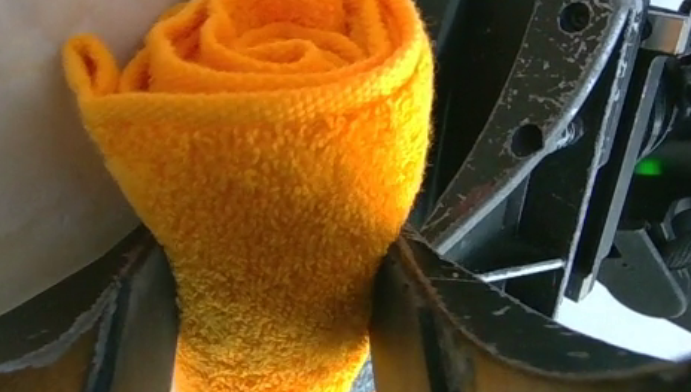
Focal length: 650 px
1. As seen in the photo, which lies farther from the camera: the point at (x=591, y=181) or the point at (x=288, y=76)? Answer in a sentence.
The point at (x=591, y=181) is further away.
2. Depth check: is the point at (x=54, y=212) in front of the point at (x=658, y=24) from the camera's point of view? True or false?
True
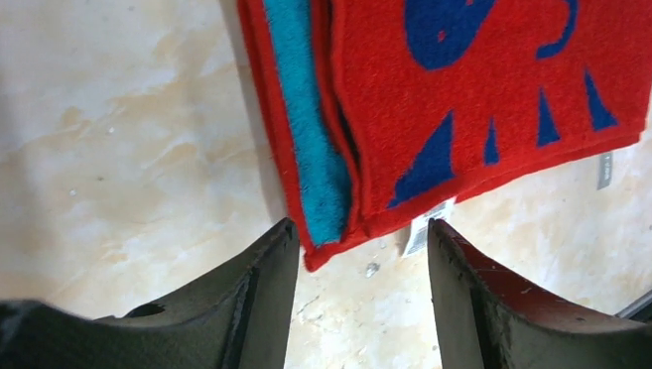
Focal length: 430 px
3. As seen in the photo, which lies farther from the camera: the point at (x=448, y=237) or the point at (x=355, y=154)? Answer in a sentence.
The point at (x=355, y=154) is further away.
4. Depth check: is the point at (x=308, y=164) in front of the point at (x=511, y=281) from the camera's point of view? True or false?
False
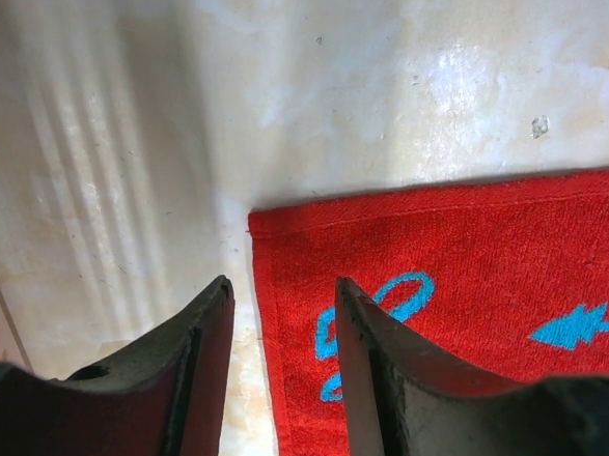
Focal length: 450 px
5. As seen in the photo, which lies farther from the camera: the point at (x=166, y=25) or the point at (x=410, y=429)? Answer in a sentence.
The point at (x=166, y=25) is further away.
